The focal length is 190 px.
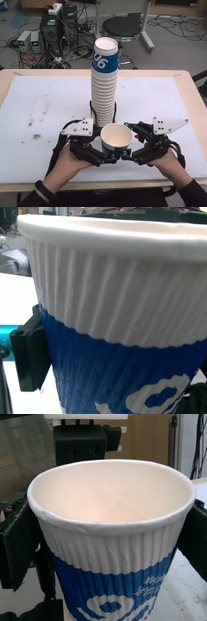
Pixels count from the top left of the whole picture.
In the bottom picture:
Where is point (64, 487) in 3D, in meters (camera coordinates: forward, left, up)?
(0.107, 0.023, 0.017)

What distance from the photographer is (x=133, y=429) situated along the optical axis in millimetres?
1807

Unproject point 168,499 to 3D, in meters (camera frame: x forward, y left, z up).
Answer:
(0.099, -0.033, 0.010)

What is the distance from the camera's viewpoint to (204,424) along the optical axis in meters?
1.371

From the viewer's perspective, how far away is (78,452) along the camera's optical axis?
15.1cm

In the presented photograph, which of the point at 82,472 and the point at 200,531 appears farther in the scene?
the point at 82,472

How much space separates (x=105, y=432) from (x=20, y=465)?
7.782ft

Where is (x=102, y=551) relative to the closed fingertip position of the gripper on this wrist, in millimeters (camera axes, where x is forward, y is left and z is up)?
(-48, 1, -5)

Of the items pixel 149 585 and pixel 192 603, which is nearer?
pixel 149 585

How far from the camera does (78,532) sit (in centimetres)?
6.2

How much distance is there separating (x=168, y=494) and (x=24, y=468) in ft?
8.064

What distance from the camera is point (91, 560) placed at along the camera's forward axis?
0.069 meters

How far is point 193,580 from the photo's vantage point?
0.983ft

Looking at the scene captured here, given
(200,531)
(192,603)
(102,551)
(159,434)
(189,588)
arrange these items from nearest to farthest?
(102,551), (200,531), (192,603), (189,588), (159,434)

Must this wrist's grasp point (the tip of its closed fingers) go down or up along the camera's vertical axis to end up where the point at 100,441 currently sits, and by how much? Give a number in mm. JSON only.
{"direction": "up", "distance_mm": 66}

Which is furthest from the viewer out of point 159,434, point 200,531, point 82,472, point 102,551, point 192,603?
point 159,434

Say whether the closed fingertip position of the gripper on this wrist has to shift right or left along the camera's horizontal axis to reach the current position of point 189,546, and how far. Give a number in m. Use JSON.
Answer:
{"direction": "right", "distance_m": 0.041}

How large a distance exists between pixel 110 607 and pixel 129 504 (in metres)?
0.063

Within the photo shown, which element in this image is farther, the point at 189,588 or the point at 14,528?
the point at 189,588

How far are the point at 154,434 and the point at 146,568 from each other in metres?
2.091

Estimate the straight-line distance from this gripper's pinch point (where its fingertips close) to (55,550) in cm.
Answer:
4.3

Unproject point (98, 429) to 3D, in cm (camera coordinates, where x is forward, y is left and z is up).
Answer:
(15.2, 0.5, 7.1)

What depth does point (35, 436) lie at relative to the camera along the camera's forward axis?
2.182 m

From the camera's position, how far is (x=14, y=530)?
2.86 inches

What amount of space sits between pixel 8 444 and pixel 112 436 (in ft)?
7.738

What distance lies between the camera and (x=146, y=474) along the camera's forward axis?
0.359ft
